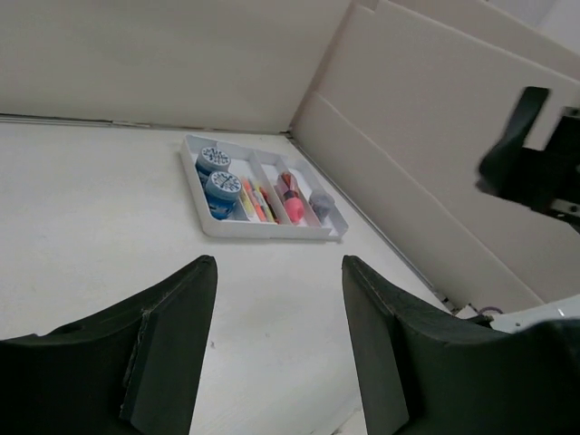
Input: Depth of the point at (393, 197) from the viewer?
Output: 94.3 centimetres
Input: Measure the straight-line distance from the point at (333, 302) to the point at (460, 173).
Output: 44.1 centimetres
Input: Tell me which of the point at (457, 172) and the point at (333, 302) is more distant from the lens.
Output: the point at (457, 172)
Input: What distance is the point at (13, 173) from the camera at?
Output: 53.1 centimetres
